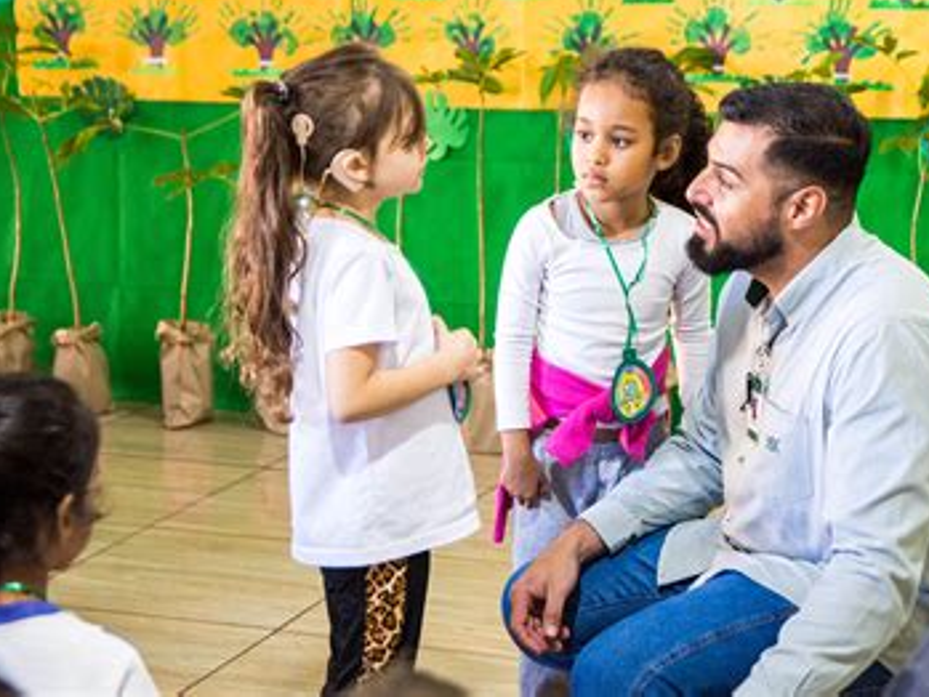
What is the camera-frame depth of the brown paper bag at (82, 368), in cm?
539.5
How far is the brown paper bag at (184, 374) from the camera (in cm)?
534.0
